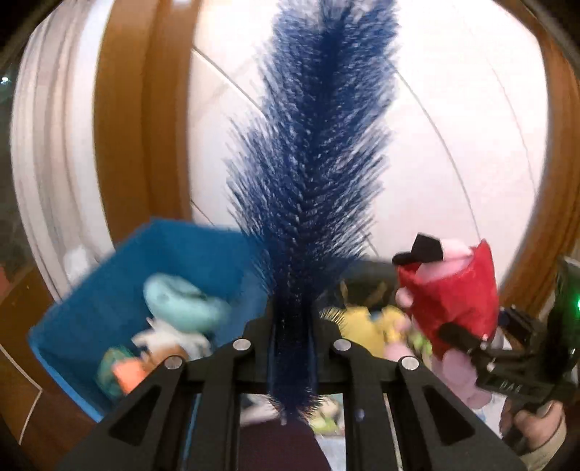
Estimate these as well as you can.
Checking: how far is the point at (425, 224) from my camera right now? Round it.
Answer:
About 69 centimeters
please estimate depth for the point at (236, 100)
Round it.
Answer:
About 58 centimeters
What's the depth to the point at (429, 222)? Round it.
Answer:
About 69 centimeters
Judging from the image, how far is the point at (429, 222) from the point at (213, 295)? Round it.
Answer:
About 81 centimeters
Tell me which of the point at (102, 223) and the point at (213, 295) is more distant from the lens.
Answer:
The point at (102, 223)
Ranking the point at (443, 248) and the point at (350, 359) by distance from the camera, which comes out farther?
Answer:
The point at (443, 248)
